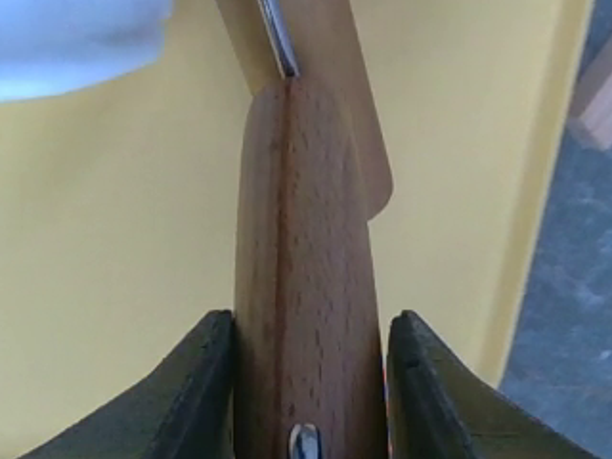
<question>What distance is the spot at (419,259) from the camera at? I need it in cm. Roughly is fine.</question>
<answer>around 33 cm</answer>
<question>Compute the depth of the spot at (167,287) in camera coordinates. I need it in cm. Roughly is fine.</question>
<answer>around 28 cm</answer>
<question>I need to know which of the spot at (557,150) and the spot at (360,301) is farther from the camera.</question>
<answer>the spot at (557,150)</answer>
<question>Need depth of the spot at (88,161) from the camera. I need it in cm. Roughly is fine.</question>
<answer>around 26 cm</answer>
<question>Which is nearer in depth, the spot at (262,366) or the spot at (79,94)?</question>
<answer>the spot at (262,366)</answer>
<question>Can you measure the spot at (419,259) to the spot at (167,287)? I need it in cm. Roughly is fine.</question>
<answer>around 10 cm</answer>
